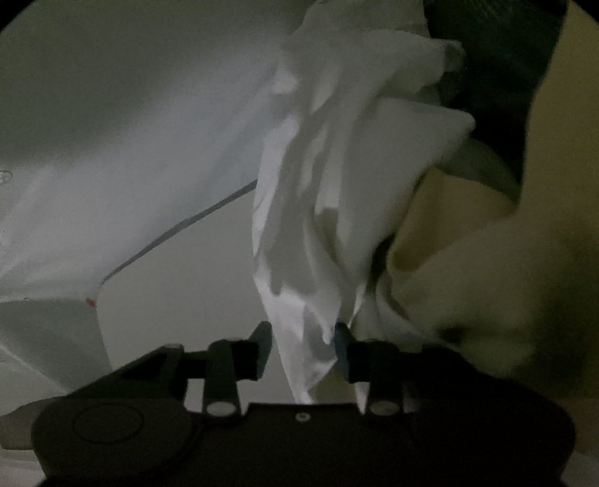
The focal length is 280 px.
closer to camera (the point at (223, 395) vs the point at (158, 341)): the point at (223, 395)
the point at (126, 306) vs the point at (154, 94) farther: the point at (126, 306)
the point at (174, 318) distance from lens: 287 millimetres
